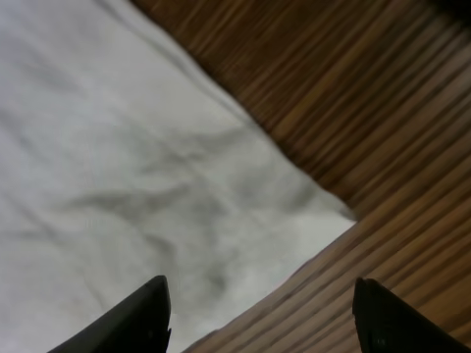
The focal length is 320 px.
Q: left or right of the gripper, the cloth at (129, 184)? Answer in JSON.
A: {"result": "left"}
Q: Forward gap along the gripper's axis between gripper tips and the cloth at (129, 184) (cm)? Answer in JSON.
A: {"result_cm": 4.2}
